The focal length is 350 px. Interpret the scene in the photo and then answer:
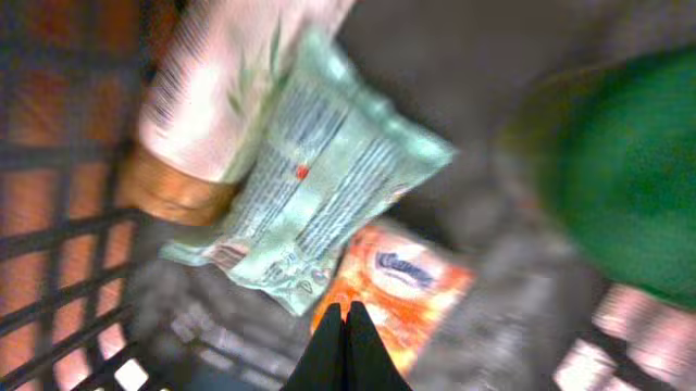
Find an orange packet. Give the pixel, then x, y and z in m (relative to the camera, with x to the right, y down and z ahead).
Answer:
(408, 284), at (0.028, 0.041, 0.167)

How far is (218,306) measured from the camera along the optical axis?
0.706ft

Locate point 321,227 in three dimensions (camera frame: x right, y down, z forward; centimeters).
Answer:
(-1.3, 1.4, 15.8)

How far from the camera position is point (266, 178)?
0.153 m

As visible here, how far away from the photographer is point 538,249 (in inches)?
6.86

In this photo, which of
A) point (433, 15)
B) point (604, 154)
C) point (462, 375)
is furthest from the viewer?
point (462, 375)

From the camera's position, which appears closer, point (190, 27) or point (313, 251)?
point (190, 27)

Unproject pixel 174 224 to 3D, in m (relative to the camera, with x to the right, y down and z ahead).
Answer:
(-0.101, 0.016, 0.203)

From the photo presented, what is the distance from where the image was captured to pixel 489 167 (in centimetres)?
16.8

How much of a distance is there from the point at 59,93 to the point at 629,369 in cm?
24.0

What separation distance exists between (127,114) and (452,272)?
0.164 metres

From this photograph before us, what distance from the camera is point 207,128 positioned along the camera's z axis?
13.9 centimetres

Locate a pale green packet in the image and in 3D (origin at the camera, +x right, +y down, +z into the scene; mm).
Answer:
[317,185], at (-14, -5, 152)

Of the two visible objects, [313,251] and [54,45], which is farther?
[313,251]

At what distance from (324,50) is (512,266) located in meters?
0.138

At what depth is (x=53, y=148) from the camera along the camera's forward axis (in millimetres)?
131

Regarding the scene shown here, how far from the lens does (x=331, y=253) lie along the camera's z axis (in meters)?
0.166

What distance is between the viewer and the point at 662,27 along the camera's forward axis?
143mm

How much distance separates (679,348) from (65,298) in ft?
0.843
